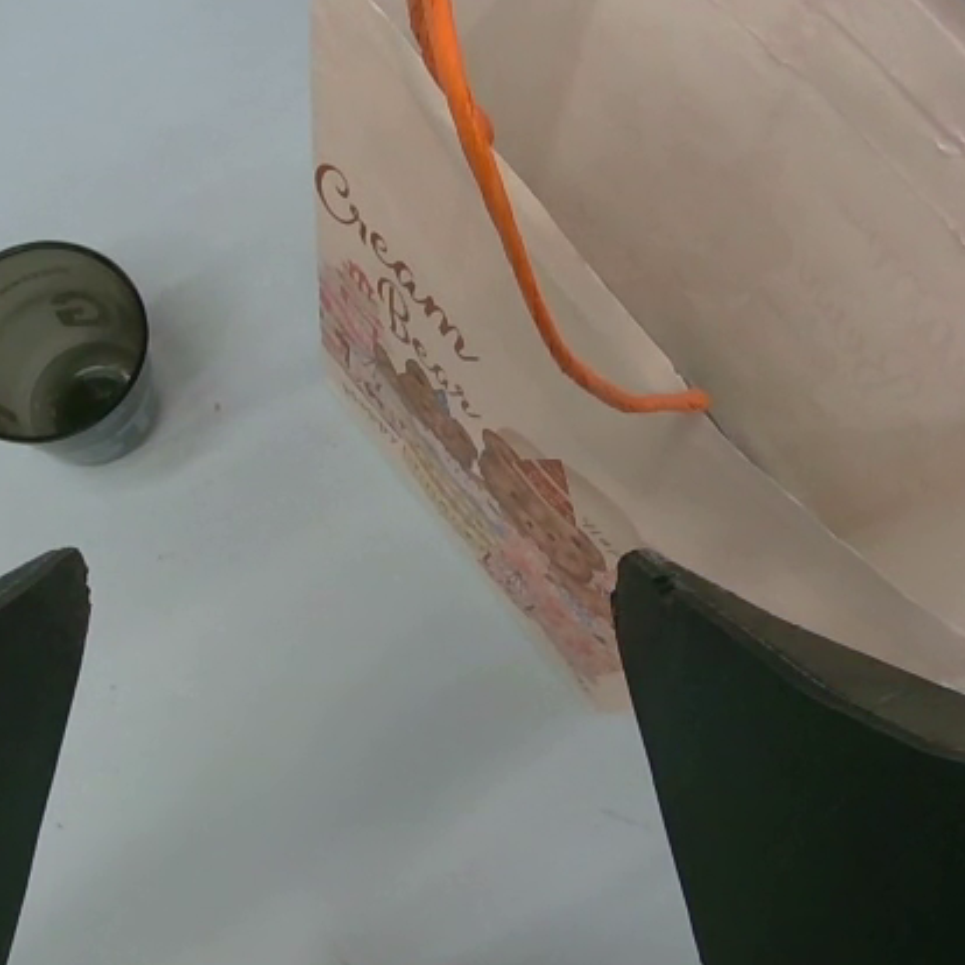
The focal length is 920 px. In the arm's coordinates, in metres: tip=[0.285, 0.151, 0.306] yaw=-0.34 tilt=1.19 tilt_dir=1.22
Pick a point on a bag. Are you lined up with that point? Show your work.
Bag: pixel (777, 185)
Spot straight below the gripper: (338, 687)
Gap right in the picture ≈ 0.141 m
Gap up in the picture ≈ 0.144 m
Picture right, in the arm's axes = (cos(yaw), sin(yaw)) = (cos(-0.34), sin(-0.34)) = (0.943, -0.333)
Picture up, in the arm's axes = (-sin(yaw), cos(yaw)) = (0.333, 0.943)
Move = gap right * picture right + gap up * picture up = 0.141 * (0.943, -0.333) + 0.144 * (0.333, 0.943) = (0.181, 0.089) m
Goal = tip + move = (0.285, 0.151) + (0.181, 0.089) = (0.466, 0.240) m
Distance to move = sqrt(0.181^2 + 0.089^2) = 0.202 m
Lined up (within 0.02 m)? 0.202 >= 0.02, so no
